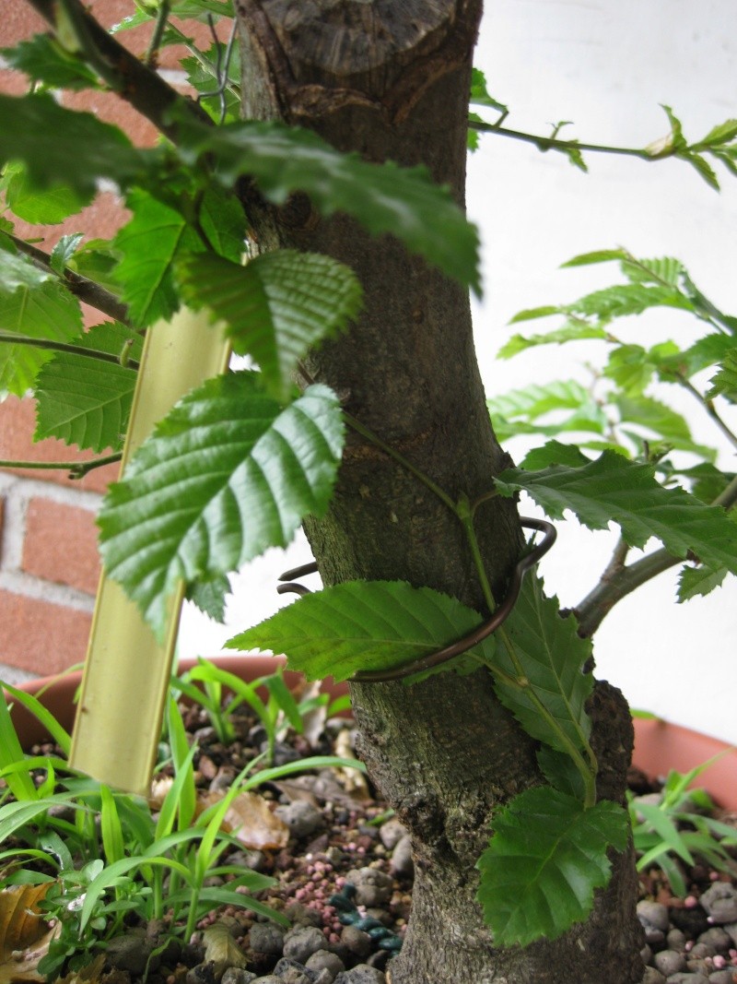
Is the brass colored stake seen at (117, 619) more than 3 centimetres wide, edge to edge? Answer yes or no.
no
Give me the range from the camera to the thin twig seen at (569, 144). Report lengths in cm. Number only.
34.8
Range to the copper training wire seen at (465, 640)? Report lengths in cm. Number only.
32.0
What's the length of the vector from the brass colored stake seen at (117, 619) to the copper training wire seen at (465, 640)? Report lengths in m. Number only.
0.076
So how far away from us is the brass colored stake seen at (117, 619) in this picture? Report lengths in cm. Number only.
30.9
